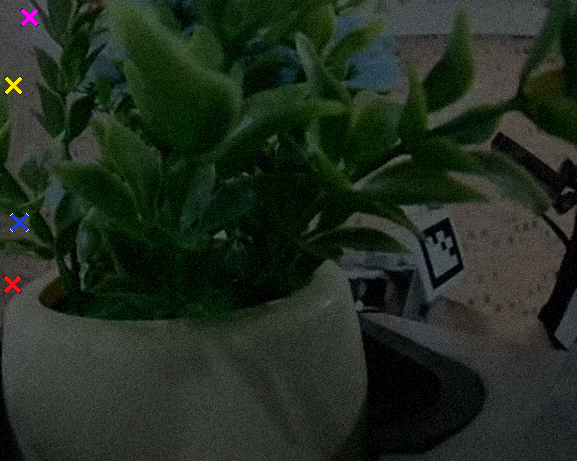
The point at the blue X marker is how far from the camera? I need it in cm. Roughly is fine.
167 cm

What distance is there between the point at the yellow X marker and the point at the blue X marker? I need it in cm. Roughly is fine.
152 cm

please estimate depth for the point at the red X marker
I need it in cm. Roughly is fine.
165 cm

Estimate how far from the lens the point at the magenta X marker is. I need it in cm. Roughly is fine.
172 cm

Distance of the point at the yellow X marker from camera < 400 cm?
Yes

